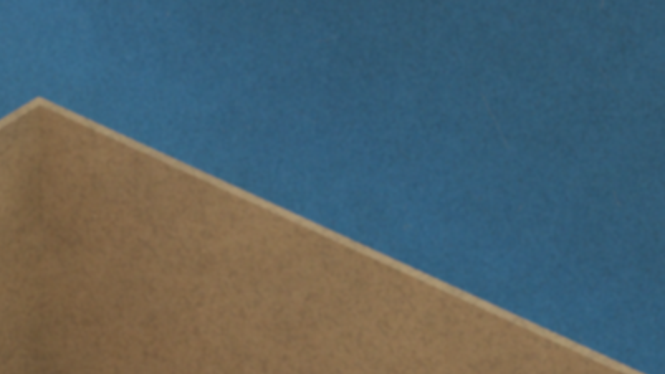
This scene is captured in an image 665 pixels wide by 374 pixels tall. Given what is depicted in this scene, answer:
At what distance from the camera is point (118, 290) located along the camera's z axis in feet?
3.475

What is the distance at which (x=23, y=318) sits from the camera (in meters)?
1.087

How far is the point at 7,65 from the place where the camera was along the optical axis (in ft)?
5.463

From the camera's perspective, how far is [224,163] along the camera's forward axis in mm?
1533

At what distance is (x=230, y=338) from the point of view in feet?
3.374

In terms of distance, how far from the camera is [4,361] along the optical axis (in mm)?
1087
